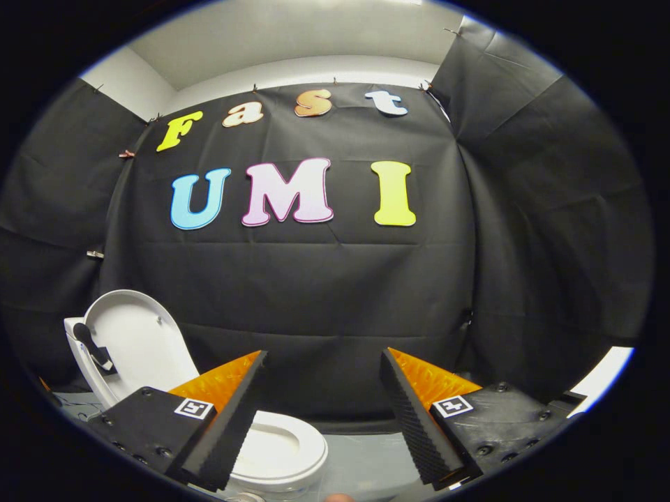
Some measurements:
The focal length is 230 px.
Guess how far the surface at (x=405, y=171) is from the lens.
Around 34.2 inches
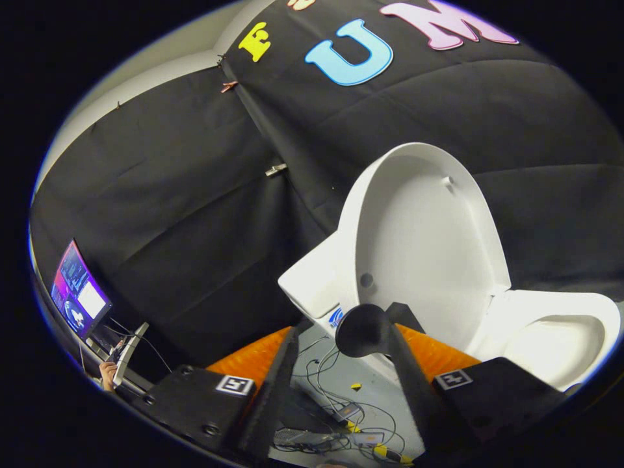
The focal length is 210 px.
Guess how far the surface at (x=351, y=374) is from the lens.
Around 29.0 inches
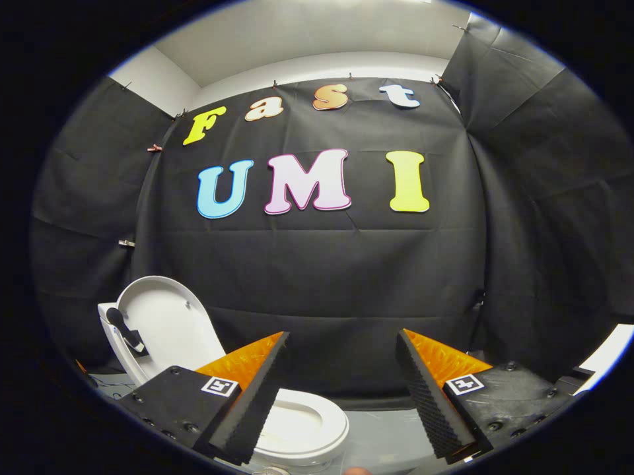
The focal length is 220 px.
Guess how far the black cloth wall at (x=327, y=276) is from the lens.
Around 31.5 inches
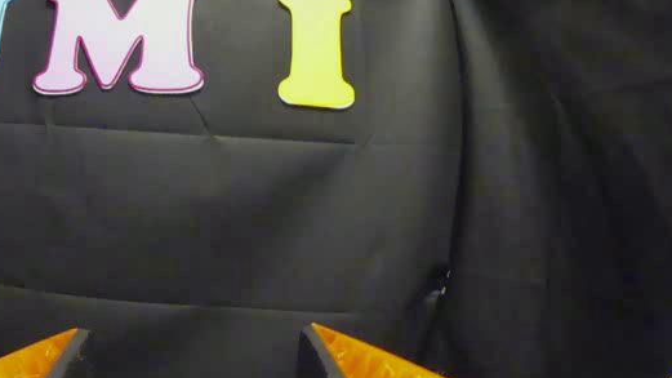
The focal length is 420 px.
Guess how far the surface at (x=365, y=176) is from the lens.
Around 33.7 inches
